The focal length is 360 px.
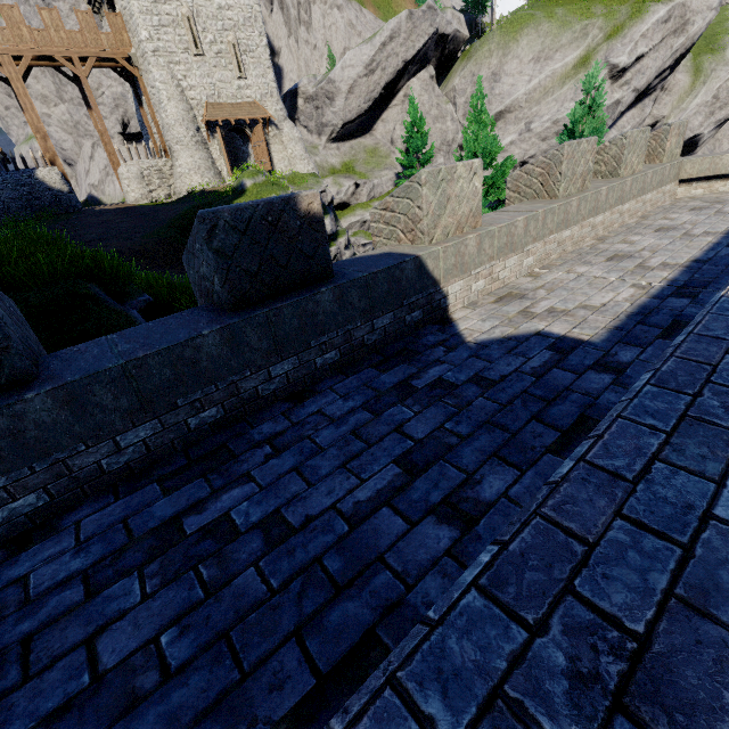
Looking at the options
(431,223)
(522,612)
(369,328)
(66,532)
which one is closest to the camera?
(522,612)

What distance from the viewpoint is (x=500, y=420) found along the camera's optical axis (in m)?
3.33

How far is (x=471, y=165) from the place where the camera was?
5383 millimetres

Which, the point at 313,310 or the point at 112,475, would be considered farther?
the point at 313,310

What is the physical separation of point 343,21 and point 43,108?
4521cm

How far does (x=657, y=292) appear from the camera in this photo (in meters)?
5.33

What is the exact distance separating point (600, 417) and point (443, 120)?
46.2 m

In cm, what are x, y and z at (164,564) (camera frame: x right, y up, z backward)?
(-139, -139, -254)

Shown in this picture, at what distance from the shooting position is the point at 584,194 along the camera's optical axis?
7.41 meters

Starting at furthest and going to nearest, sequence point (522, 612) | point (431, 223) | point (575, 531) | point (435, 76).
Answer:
point (435, 76)
point (431, 223)
point (575, 531)
point (522, 612)

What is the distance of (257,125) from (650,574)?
3774 centimetres

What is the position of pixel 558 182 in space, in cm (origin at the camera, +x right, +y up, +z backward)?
(385, 360, -722)

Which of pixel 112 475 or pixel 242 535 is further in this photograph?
pixel 112 475

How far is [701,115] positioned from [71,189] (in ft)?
210

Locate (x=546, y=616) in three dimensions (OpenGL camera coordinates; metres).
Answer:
(0.53, -0.73, -1.06)

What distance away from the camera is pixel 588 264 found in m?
6.84

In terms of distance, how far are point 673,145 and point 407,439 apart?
13.0 metres

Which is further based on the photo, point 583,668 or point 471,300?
point 471,300

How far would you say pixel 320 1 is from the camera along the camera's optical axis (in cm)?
5006

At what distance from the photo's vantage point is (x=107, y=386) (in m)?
3.03

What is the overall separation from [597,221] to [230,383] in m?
8.57

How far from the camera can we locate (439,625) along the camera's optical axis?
1.07 metres

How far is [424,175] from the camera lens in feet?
16.0
